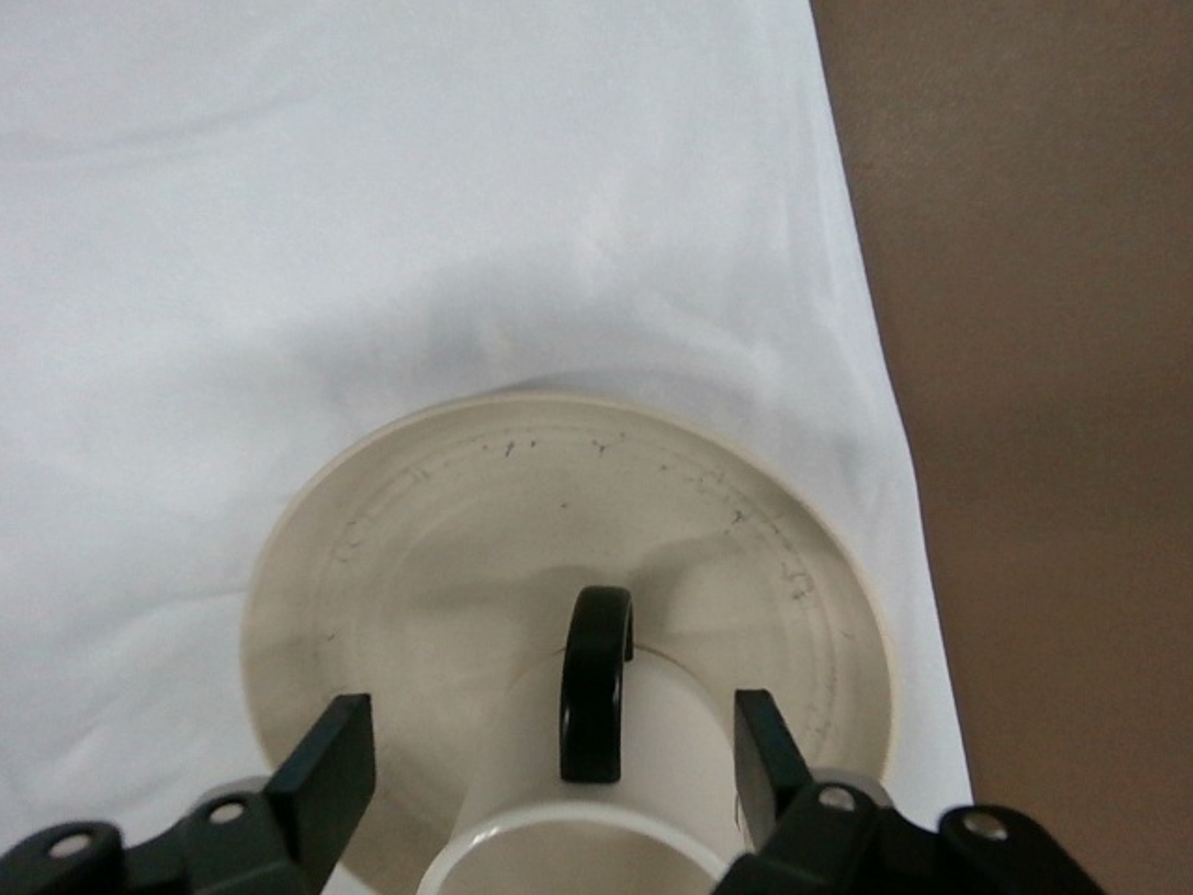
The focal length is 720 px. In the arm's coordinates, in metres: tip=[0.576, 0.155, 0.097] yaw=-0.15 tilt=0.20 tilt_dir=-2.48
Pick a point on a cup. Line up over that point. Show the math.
Cup: at (657, 830)
Spot straight below the gripper: (584, 617)
Error right in the image ≈ 0.023 m
Error up in the image ≈ -0.044 m
Image right, in the arm's axes = (cos(yaw), sin(yaw)) = (cos(-0.15), sin(-0.15)) = (0.989, -0.149)
Image up, in the arm's axes = (-sin(yaw), cos(yaw)) = (0.149, 0.989)
Move = error right × image right + error up × image up = 0.023 × (0.989, -0.149) + (-0.044) × (0.149, 0.989) = (0.016, -0.047) m
Goal = tip + move = (0.576, 0.155) + (0.016, -0.047) = (0.592, 0.108) m
Distance to move = √(0.016² + (-0.047)²) = 0.050 m
Already lined up (within 0.02 m)? 0.050 ≥ 0.02, so no
